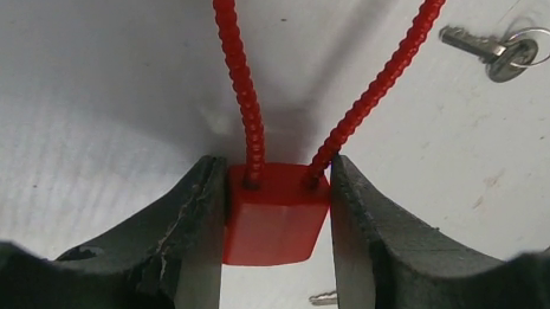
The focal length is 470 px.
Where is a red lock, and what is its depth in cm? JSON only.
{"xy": [275, 219], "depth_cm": 14.1}
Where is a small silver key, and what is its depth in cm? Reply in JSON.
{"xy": [506, 59], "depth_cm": 16.5}
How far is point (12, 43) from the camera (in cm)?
11.0
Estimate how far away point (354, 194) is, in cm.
10.6
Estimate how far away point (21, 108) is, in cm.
12.0
